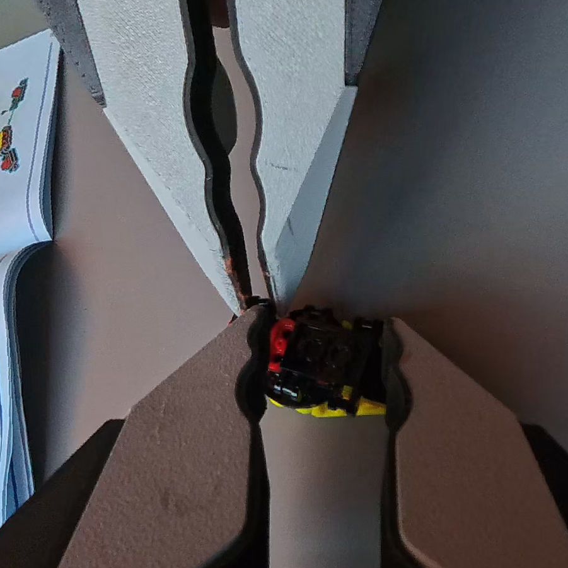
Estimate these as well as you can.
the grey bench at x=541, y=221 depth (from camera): 161 mm
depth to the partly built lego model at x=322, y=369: 137 mm
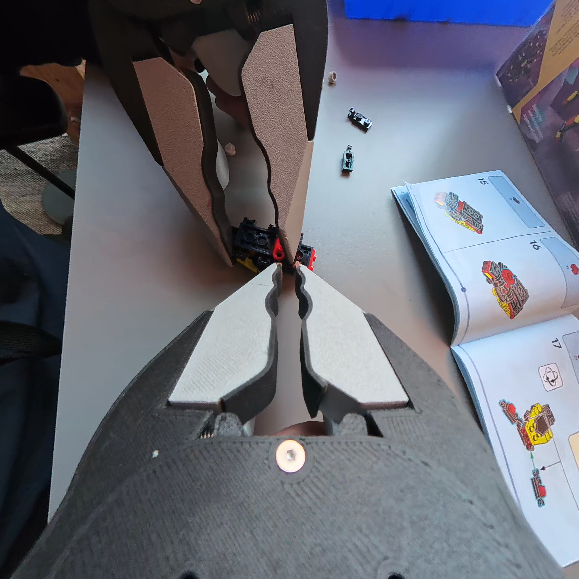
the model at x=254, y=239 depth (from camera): 150 mm
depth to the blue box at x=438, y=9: 232 mm
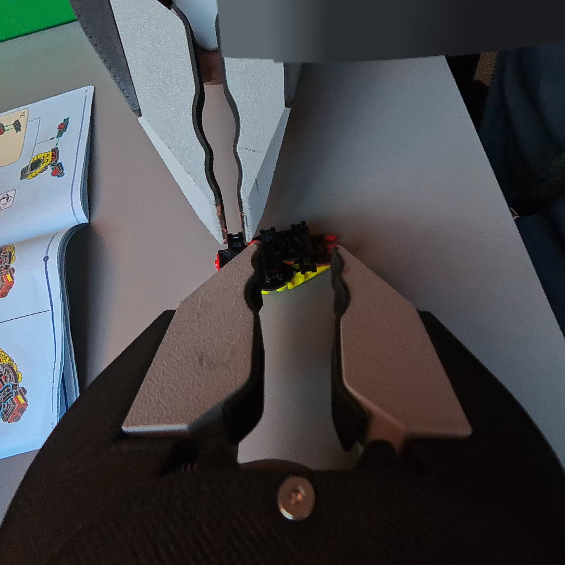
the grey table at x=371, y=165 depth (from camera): 188 mm
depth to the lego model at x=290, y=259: 152 mm
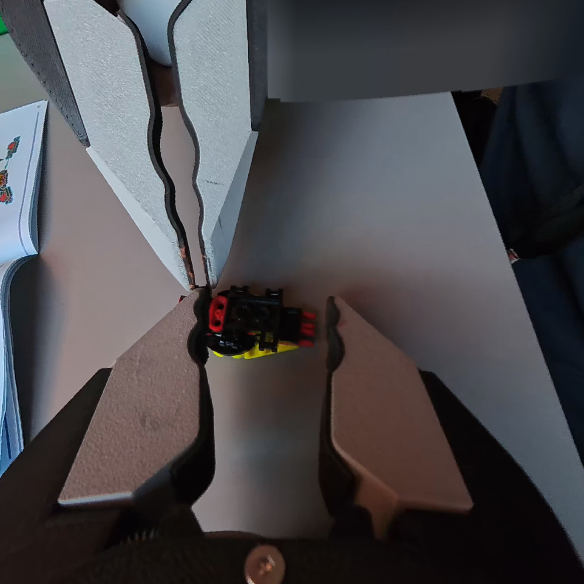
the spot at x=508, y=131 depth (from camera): 233 mm
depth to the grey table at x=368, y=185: 194 mm
